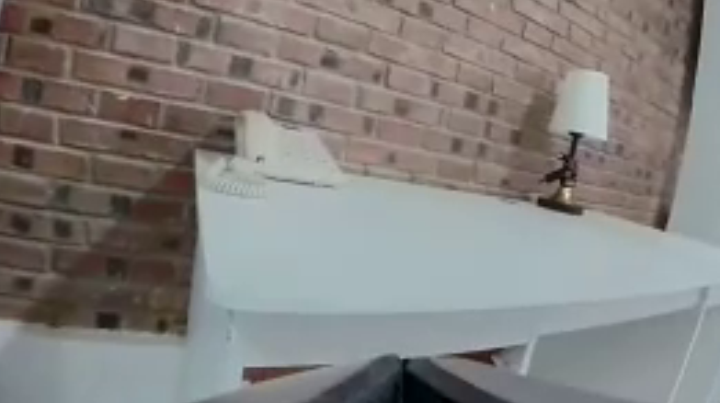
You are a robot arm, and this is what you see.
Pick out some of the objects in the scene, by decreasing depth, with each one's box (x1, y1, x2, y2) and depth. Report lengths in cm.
- white table lamp: [538, 69, 610, 215]; 100.6 cm
- white telephone: [234, 110, 345, 188]; 57.8 cm

